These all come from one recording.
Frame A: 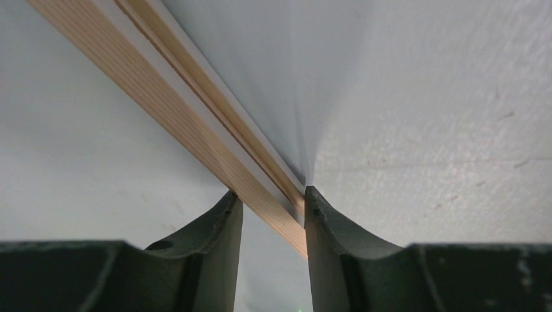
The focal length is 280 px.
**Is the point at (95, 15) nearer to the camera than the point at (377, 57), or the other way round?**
the point at (95, 15)

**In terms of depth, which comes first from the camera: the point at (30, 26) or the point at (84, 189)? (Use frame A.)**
the point at (30, 26)

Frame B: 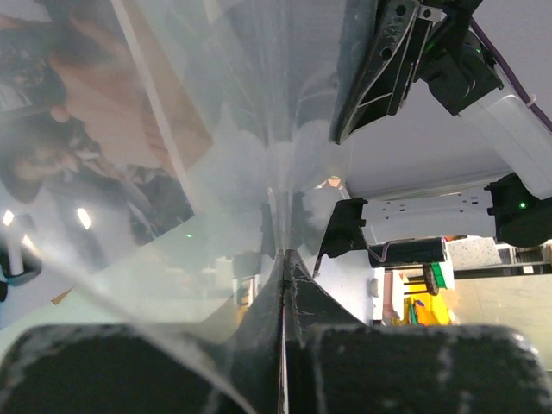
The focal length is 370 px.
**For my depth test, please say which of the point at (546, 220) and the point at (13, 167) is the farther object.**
the point at (546, 220)

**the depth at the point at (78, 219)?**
35.5 cm

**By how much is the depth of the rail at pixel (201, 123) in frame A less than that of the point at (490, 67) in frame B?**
28.7 cm

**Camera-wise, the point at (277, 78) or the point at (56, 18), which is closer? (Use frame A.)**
the point at (56, 18)

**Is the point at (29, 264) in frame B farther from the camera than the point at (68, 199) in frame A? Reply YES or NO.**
YES

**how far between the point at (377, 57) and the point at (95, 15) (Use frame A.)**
8.8 cm

